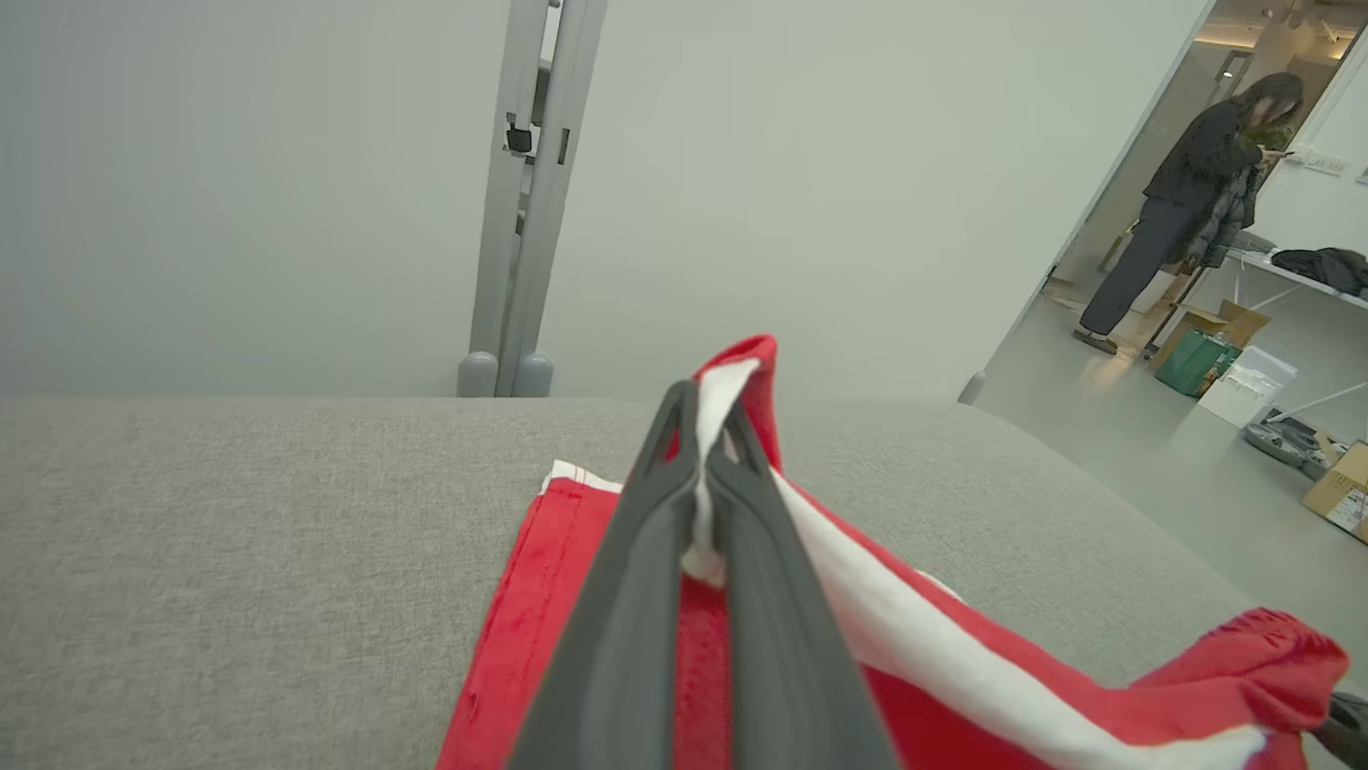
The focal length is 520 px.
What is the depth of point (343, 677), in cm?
16.7
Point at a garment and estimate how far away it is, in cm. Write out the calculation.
Position in the image: (1166, 217)
Opposite edges: (1102, 333), (1176, 202)
Size in the image = sqrt((1176 - 1102)^2 + (333 - 202)^2) = 150 px
True size: about 77.0 cm
Depth = focal length * true size / size in the image = 520 * 77.0 / 150 = 266.9 cm
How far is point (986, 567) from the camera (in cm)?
32.2
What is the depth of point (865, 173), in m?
0.699
